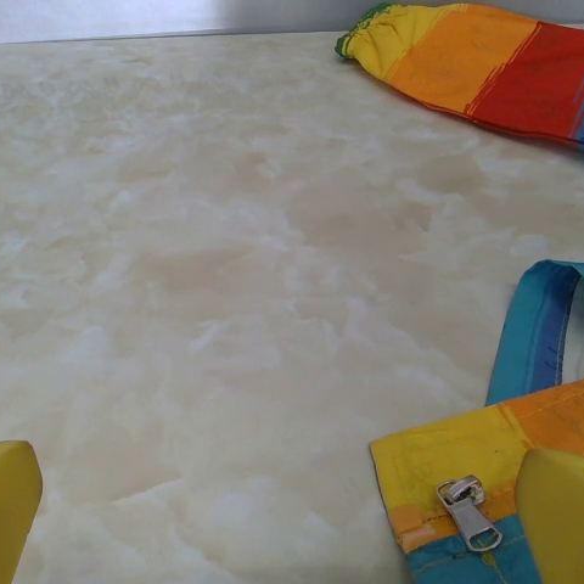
> Give the two-axis move, ignoring depth, that centers the gripper on the metal slider at (460,495).
Options: left 5.5 cm, down 4.4 cm | right 5.5 cm, up 4.4 cm | right 5.5 cm, down 4.4 cm | left 5.5 cm, up 4.4 cm
right 5.5 cm, down 4.4 cm
> I need the approach-axis distance from the fingertips to the metal slider at (460,495).
Options: 5.5 cm | 3.3 cm
3.3 cm
